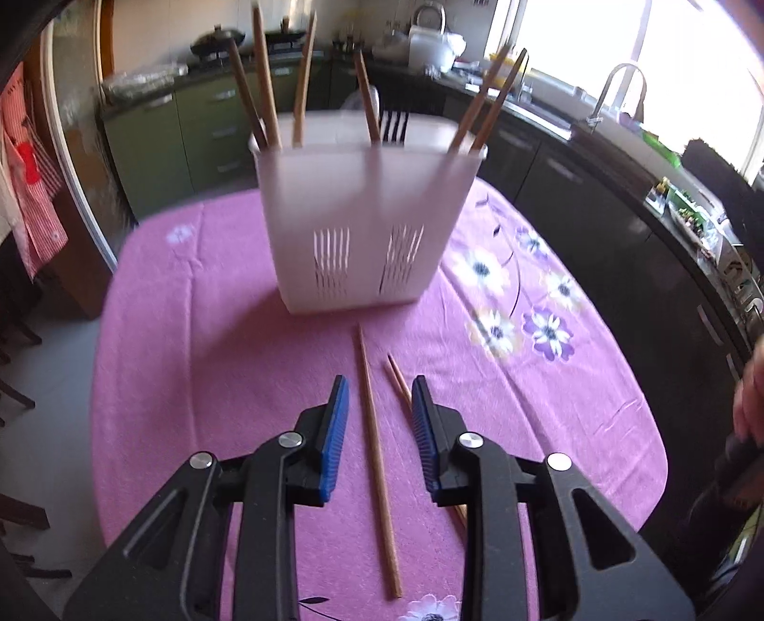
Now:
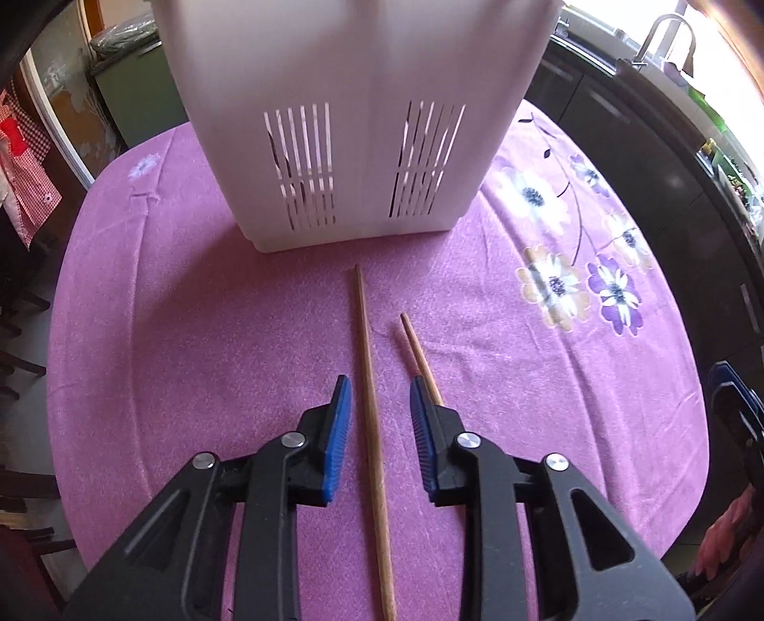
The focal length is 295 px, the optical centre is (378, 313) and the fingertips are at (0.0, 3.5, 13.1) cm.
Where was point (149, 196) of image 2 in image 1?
[191, 261]
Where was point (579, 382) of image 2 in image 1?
[516, 395]
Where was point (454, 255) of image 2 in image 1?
[422, 315]
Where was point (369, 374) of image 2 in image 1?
[369, 393]
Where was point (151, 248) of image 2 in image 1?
[201, 304]
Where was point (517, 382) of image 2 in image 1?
[468, 395]
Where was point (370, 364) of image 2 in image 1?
[369, 386]
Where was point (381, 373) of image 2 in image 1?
[376, 391]
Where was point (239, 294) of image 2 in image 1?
[278, 341]
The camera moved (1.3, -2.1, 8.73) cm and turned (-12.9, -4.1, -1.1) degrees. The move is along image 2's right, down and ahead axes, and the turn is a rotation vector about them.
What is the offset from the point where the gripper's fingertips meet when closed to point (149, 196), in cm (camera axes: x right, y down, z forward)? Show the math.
Match in image 1: (191, 261)
Lens distortion: too large to triangulate
Depth: about 18.4 cm
Right of the camera: about -20.2 cm
Down from the camera: about -10.3 cm
Offset = (right, down, depth) - fingertips = (-20.2, -10.3, 18.4) - (0.0, 3.5, 13.1) = (-20.2, -13.8, 5.3) cm
Between the fingers? no
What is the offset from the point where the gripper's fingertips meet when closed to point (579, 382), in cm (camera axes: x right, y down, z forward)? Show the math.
Match in image 1: (516, 395)
Lens distortion: noticeable, but triangulation still works here
Corrected for the turn = (516, 395) rotated by (12.9, 4.1, 1.1) degrees = (536, 331)
Disparity in y = 331 - 382 = -51 px
Pixels from centre = 331 - 313 = 18 px
Depth = (focal length * move down - pixels from centre * move ahead) / disparity = (295 * (-2.1) - 18 * 8.73) / (-51) = (-619.5 - 157.14) / (-51) = -776.64 / (-51) = 15.2 cm
Right of the camera: about 12.8 cm
Down from the camera: about 4.4 cm
Offset = (right, down, depth) - fingertips = (12.8, 4.4, 15.2) - (0.0, 3.5, 13.1) = (12.8, 0.9, 2.1) cm
Between the fingers? no
